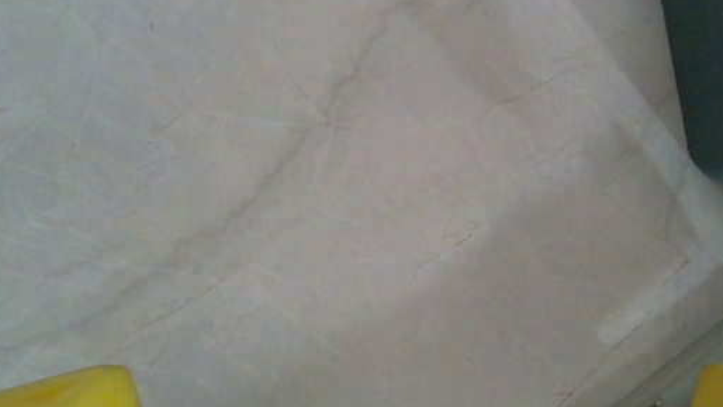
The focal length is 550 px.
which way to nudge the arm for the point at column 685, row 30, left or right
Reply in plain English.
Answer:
Right!
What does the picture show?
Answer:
A pale, marble-like surface with thin veins and soft shadows, a dark object at the upper right, and yellow gripper tips at the bottom corners.
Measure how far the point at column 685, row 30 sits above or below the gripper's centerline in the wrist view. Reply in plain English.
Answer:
Just 2.0 centimeters up.
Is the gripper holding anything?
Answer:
No, nothing
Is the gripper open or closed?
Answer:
Open
